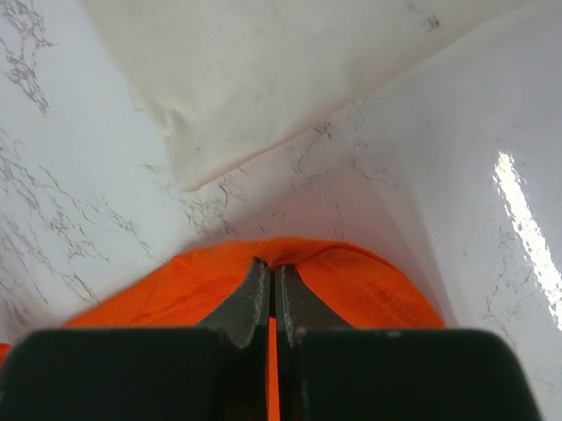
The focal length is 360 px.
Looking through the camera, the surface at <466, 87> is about 0.146 metres away.
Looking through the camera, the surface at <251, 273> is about 0.119 metres away.
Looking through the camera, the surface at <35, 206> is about 0.312 metres away.
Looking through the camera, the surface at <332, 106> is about 0.160 metres away.
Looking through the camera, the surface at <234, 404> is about 0.048 metres away.
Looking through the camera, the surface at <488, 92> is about 0.143 metres away.
